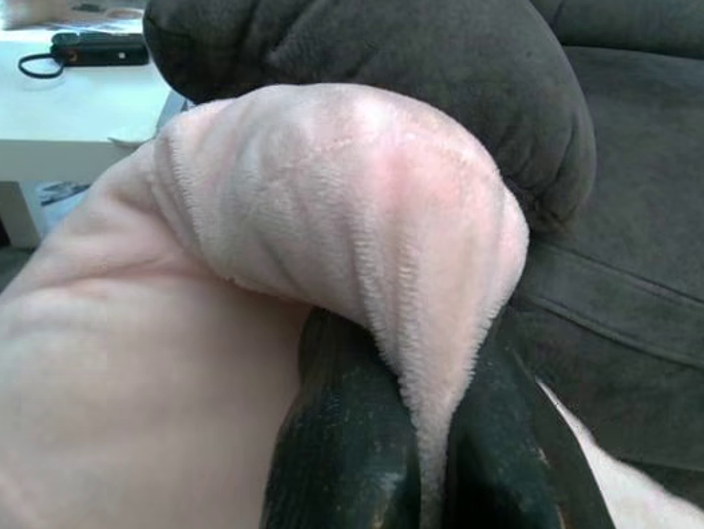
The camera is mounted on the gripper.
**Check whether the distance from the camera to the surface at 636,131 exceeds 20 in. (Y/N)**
N

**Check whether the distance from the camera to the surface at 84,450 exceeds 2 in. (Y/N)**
Y

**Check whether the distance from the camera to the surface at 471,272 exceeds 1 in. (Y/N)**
Y

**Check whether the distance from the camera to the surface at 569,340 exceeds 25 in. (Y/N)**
N

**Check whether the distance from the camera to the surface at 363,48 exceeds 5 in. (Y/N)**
Y

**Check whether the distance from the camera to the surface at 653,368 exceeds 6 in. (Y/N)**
Y

